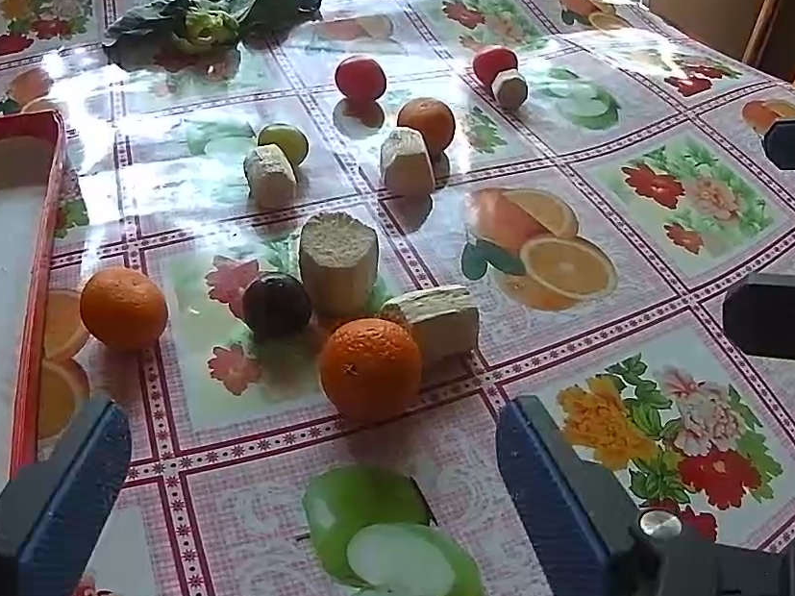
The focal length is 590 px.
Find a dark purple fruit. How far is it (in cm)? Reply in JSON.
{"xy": [280, 306], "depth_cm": 23.0}
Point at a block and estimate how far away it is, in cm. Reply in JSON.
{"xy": [338, 249], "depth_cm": 24.1}
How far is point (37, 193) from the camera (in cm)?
31.1
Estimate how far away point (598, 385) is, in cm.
21.8
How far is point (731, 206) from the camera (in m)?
0.290
